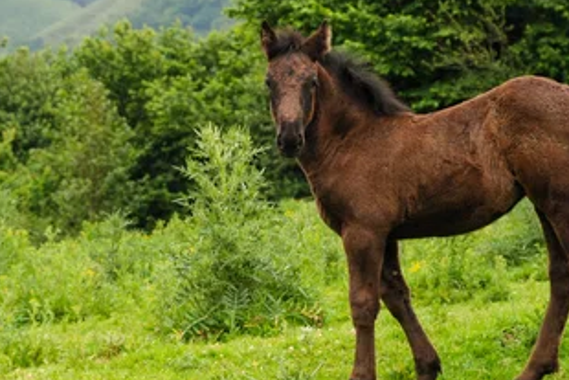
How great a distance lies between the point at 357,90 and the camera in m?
8.18

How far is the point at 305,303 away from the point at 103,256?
199 inches

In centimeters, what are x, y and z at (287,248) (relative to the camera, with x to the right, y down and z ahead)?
(3, 70, 1193)

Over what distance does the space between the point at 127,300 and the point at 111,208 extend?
2365cm

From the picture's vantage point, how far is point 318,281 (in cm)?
1255

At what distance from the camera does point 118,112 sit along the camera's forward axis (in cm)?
4431

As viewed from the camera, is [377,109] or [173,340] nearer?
[377,109]

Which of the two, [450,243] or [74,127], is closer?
[450,243]

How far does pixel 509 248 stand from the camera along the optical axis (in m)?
13.4

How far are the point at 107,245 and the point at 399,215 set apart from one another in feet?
28.2

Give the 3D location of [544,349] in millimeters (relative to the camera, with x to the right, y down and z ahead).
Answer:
(2034, 1249, 7943)

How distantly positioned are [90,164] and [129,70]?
1069cm

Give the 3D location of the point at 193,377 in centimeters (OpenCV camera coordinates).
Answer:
(-82, 168, 893)

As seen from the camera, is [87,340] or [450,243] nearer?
[87,340]

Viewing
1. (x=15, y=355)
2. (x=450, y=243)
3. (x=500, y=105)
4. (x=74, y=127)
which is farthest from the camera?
(x=74, y=127)

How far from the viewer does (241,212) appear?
444 inches

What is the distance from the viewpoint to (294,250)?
1179cm

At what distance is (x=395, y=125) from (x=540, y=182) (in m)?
1.26

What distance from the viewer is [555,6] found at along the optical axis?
2659 cm

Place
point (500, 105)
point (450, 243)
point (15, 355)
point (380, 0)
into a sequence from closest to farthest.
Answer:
point (500, 105) < point (15, 355) < point (450, 243) < point (380, 0)

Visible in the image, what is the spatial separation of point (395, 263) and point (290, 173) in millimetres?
26344

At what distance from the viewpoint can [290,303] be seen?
36.1ft

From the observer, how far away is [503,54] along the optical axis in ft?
91.0
